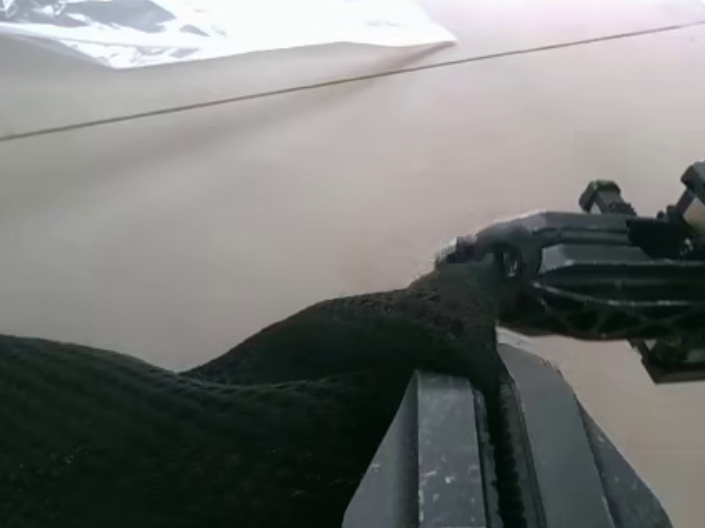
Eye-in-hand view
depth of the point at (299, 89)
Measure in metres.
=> 0.319 metres
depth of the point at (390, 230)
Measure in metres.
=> 0.282 metres
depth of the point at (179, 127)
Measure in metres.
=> 0.275 metres
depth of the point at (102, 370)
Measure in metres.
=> 0.107 metres
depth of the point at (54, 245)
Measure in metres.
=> 0.219 metres
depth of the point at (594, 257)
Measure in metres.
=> 0.156 metres
